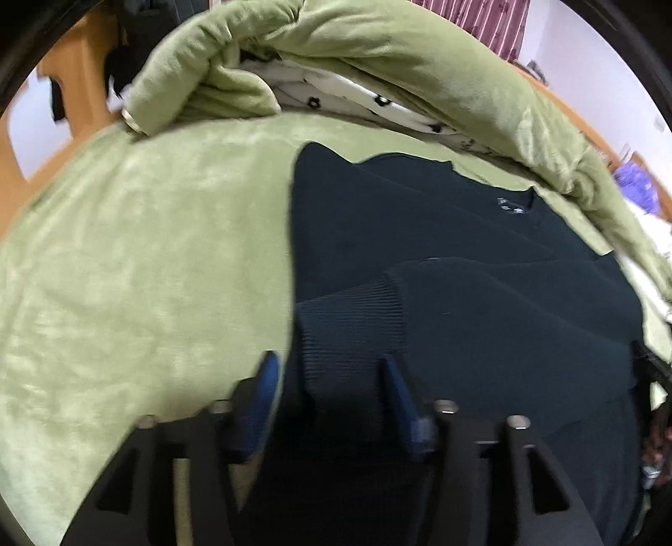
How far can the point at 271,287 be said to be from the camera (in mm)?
166

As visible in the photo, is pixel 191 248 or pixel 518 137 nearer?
pixel 191 248

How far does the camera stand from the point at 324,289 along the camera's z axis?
6.21 inches

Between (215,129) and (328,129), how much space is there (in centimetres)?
17.2

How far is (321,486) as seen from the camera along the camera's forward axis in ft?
0.32

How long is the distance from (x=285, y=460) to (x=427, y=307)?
116 millimetres

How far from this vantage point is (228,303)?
0.15m

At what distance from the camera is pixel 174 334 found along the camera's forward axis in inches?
5.47

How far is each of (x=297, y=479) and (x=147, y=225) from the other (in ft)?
0.75

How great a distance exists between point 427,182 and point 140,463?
30.7 cm

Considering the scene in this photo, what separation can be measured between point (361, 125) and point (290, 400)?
1.309ft

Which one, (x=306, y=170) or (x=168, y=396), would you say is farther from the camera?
(x=306, y=170)

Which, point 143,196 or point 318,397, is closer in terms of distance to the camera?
point 318,397

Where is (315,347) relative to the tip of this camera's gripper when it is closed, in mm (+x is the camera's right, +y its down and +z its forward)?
(-8, -7, 2)

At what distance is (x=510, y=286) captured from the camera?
17.7 centimetres

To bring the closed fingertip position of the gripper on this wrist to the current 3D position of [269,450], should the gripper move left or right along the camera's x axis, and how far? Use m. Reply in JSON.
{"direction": "left", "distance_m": 0.030}

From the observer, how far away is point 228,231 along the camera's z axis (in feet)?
0.62

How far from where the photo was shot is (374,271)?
16.7 centimetres

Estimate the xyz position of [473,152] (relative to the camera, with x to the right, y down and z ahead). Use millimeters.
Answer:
(258, -255, 369)

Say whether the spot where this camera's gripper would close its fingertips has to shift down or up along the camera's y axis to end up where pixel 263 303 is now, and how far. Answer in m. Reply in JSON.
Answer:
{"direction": "up", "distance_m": 0.028}

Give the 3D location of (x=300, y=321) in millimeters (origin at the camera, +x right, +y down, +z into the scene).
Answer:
(-18, 16, 143)

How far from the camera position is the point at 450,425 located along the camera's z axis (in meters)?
0.07

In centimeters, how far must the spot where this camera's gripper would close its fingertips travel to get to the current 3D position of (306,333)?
2.0

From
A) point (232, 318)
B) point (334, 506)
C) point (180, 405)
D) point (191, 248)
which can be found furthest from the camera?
point (191, 248)

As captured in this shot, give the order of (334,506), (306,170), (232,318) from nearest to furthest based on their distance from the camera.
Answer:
1. (334,506)
2. (232,318)
3. (306,170)

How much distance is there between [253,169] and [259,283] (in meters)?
0.15

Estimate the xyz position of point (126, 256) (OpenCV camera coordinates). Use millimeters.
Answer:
(-172, -30, 165)
